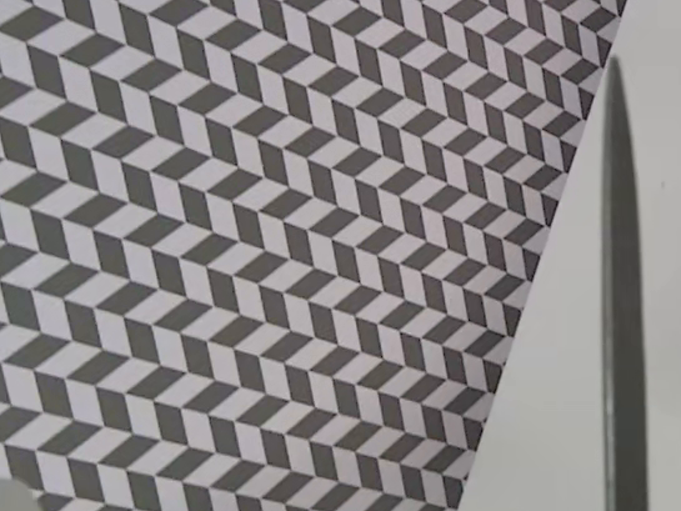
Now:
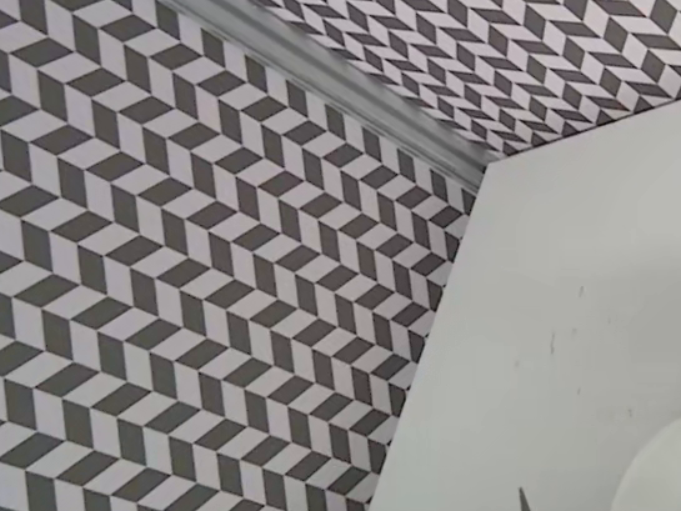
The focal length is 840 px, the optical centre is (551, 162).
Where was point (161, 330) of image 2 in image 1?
[266, 117]
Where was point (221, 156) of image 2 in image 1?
out of view
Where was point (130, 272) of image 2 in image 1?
[230, 58]
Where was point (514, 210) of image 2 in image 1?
out of view
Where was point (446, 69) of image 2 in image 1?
out of view
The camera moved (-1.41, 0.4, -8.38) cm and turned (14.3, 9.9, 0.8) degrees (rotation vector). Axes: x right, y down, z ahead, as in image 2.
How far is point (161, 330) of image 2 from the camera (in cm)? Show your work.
Match in image 1: (266, 117)
Lens distortion: small, but non-square pixels can throw off triangulation
Depth by eye ≈ 69.9 cm
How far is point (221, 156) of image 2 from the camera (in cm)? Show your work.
Match in image 1: out of view, so can't triangulate
Depth by eye ≈ 74.4 cm
